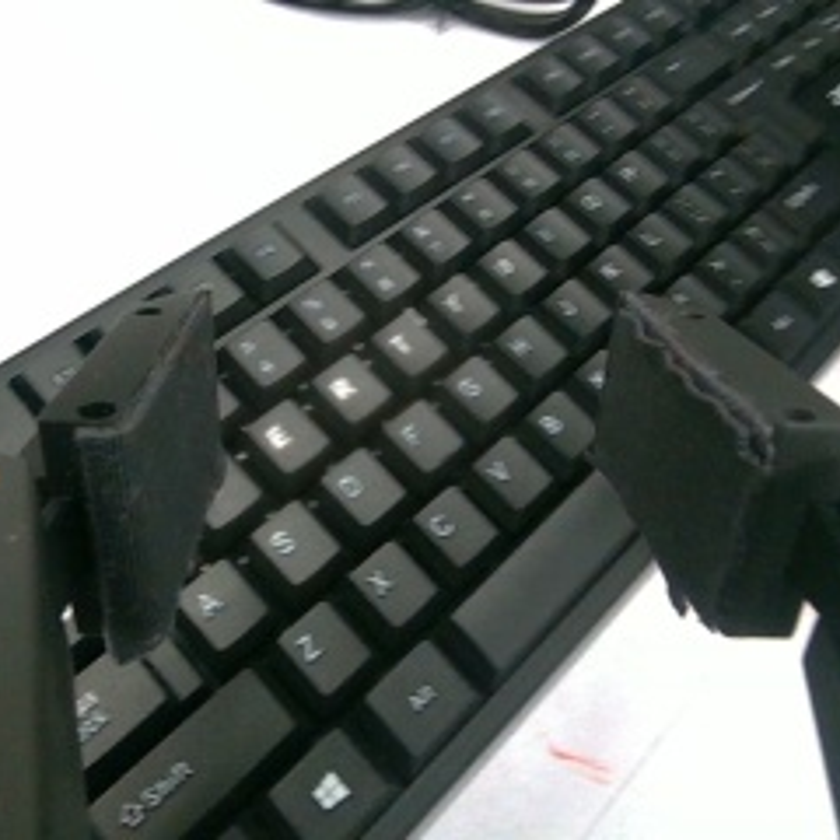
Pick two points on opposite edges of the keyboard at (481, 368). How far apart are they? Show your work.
Actual size ≈ 13.2 cm
Endpoints: (355, 155), (618, 598)
Size in the image = √((618 - 355)² + (598 - 155)²) = 515 px
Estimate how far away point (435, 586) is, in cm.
15.7
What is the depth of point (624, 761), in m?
0.16
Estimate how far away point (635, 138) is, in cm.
22.7
